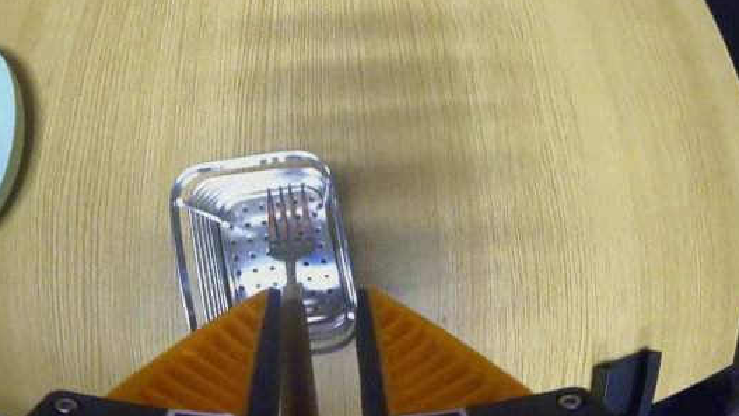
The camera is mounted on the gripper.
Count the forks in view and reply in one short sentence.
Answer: There is one fork.
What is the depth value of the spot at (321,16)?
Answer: 0.324 m
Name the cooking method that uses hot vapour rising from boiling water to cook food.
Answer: Steaming
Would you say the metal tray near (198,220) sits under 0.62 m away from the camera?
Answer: yes
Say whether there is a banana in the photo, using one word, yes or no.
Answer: No
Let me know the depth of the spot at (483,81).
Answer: 0.327 m
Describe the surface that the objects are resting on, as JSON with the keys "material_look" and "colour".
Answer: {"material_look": "wood grain", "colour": "light tan"}
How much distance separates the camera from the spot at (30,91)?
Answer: 0.297 m
